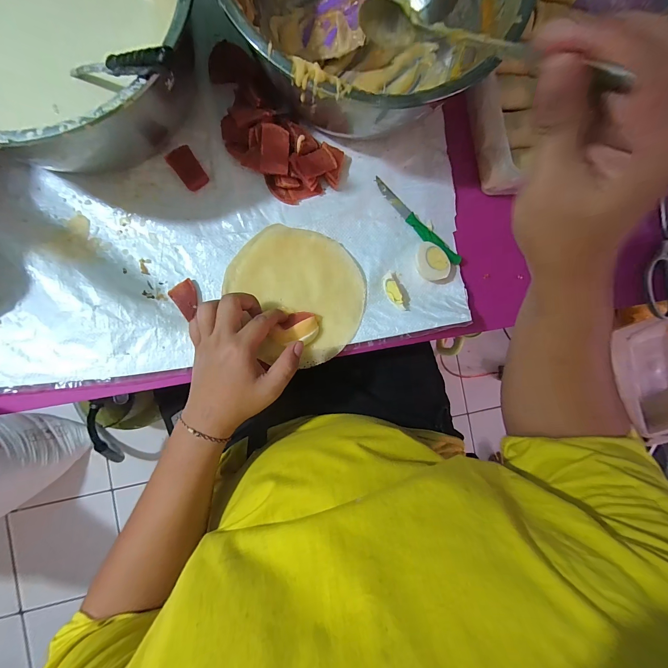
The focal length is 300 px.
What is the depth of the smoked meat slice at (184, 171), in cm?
35.5
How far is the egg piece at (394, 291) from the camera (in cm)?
38.0
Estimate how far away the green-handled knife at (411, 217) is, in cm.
38.5
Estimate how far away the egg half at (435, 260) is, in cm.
38.2
